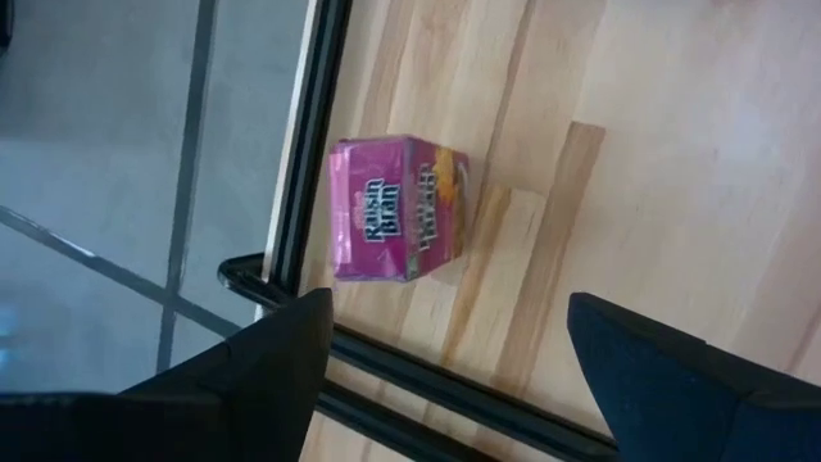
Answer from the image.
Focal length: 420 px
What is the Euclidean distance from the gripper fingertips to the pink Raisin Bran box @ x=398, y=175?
99 mm

